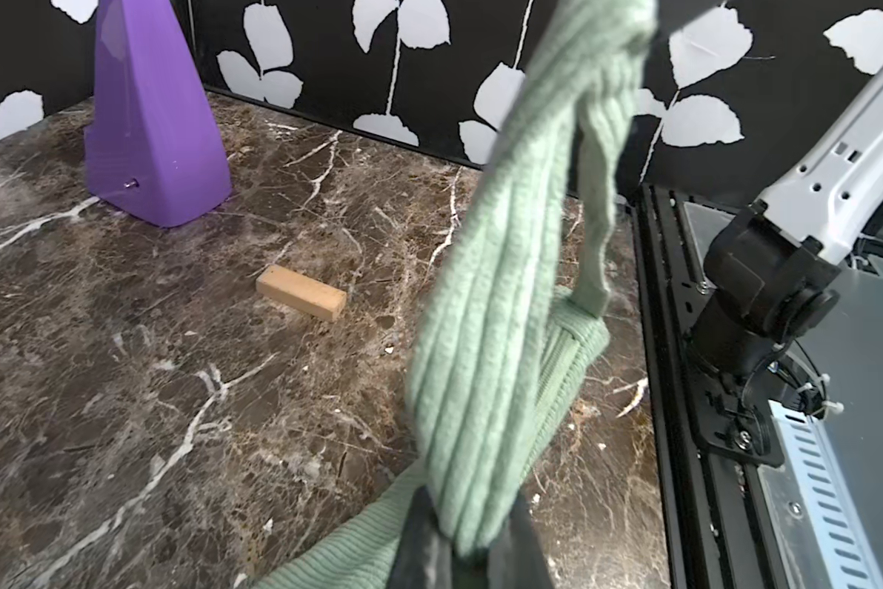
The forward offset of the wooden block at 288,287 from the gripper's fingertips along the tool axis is 12 inches.
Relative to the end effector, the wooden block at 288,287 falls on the left.
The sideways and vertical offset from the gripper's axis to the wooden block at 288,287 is 6 inches left and 6 inches down.
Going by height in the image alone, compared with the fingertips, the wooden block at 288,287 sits higher.
